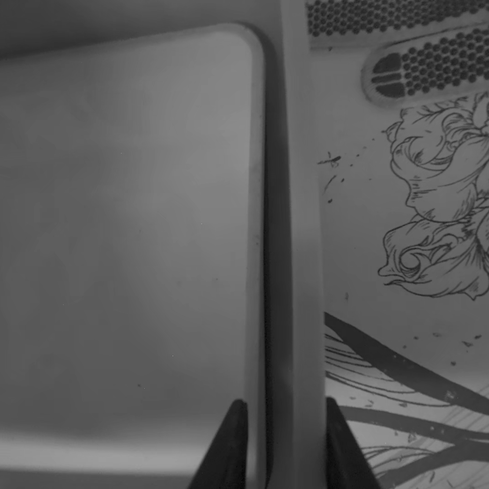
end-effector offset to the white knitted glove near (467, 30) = Right 90 mm; up 107 mm; forward 118 mm.
